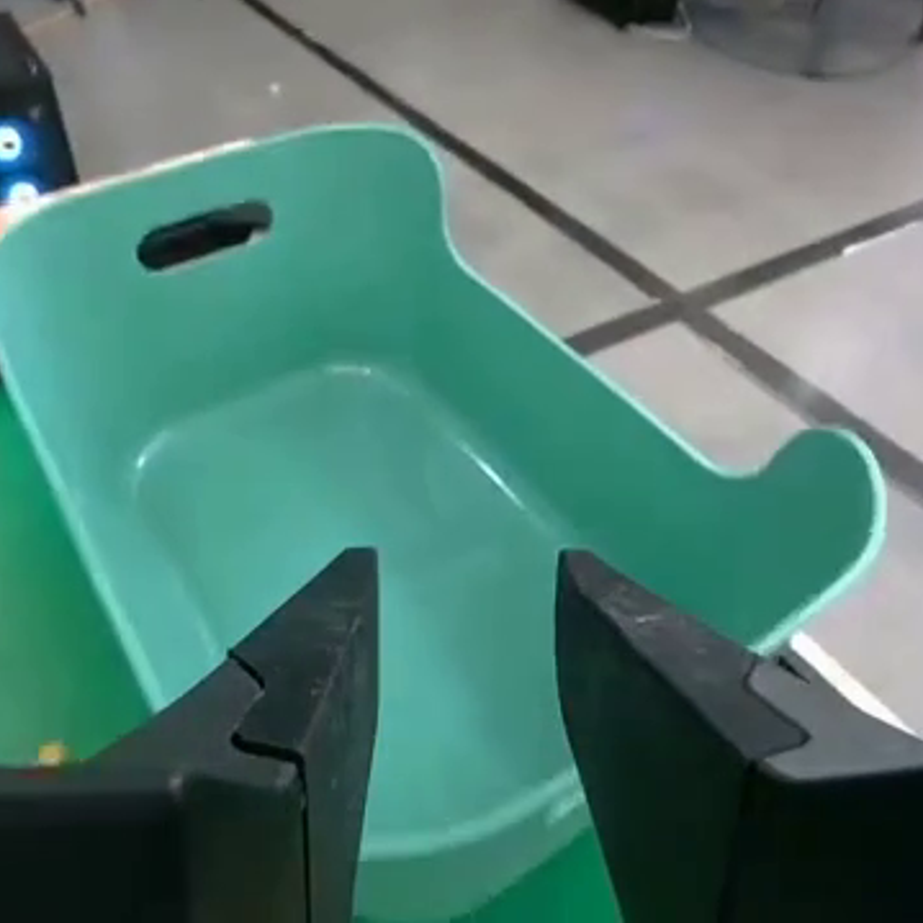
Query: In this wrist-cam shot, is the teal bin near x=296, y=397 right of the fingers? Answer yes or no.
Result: No.
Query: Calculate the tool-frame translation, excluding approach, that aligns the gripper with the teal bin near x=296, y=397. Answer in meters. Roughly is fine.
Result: Left: 0.06 m, down: 0.06 m.
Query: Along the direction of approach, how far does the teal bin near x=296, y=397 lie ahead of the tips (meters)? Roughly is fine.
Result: 0.30 m.
